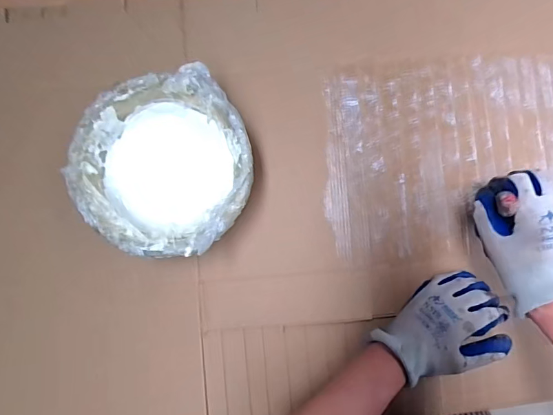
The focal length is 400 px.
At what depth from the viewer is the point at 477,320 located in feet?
1.338

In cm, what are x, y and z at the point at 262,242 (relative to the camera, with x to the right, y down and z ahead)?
(-1.6, 4.4, 49.1)

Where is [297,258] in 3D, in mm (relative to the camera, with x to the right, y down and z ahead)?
(27, 63, 487)

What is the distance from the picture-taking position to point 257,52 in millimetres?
521

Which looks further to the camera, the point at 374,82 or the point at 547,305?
the point at 374,82

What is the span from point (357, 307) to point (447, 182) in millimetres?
194

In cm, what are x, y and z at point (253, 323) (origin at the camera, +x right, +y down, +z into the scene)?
(-2.7, 14.4, 49.0)

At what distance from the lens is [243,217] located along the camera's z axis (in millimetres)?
486

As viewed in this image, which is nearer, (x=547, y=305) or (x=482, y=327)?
(x=547, y=305)

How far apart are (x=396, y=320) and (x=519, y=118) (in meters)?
0.317

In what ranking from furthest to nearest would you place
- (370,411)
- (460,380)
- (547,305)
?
1. (460,380)
2. (370,411)
3. (547,305)

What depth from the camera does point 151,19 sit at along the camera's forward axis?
564 millimetres

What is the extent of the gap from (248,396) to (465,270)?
1.018ft

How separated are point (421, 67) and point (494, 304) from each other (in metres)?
0.307

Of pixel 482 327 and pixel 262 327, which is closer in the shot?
pixel 482 327

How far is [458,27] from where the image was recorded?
531 mm

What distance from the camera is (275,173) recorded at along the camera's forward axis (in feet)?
1.613

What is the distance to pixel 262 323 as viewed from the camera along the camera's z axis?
1.602ft

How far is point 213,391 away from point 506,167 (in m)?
0.465

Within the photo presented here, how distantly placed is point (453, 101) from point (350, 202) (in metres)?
0.189

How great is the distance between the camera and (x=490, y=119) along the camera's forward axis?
0.503 m

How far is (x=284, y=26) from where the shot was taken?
529mm

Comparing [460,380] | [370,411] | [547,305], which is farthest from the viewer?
[460,380]
